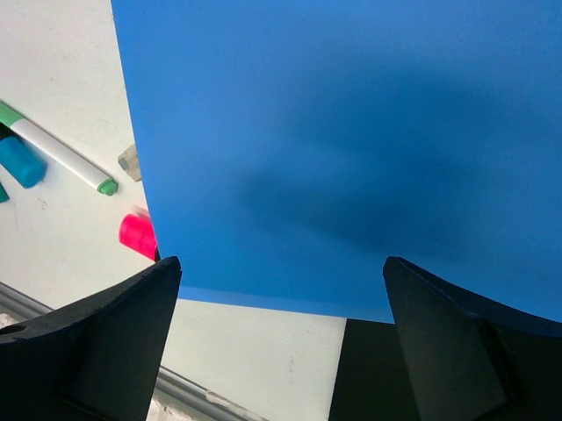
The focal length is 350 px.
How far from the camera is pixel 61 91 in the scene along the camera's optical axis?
0.788ft

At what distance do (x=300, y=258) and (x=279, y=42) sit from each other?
113 mm

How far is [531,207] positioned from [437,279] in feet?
0.251

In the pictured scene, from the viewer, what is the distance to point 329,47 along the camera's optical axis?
15.5 centimetres

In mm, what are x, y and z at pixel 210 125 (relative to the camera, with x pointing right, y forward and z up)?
(-40, 185, 47)

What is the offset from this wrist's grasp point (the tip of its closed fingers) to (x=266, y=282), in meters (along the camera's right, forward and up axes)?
(-0.010, 0.063, -0.020)

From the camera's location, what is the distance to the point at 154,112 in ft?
0.627

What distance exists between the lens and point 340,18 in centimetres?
14.9

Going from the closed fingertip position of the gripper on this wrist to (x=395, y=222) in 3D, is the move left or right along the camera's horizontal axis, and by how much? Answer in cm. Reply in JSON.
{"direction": "right", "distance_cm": 5.8}

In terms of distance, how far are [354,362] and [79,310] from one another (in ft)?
0.604

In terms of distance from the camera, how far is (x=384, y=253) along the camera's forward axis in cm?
18.4

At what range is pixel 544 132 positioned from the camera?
0.142m

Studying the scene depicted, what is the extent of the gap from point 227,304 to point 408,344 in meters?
0.157

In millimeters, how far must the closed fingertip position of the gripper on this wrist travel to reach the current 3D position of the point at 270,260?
57

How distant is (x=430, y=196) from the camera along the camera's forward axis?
0.166 m

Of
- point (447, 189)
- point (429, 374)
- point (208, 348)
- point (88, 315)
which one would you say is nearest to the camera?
point (88, 315)

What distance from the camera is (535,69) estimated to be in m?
0.135

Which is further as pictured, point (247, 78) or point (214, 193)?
point (214, 193)

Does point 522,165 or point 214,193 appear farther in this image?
point 214,193

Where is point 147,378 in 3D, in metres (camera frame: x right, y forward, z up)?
(-0.046, 0.115, -0.056)

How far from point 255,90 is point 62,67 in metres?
0.155

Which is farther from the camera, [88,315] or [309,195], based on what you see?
[309,195]

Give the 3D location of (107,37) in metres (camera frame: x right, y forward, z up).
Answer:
(-0.111, 0.213, 0.110)

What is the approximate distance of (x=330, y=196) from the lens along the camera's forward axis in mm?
180

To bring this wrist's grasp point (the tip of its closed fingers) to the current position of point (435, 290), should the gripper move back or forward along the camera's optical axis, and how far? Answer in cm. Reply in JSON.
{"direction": "back", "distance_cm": 4.7}

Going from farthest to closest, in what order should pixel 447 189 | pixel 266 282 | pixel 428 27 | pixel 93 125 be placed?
pixel 93 125
pixel 266 282
pixel 447 189
pixel 428 27

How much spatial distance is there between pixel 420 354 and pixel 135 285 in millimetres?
95
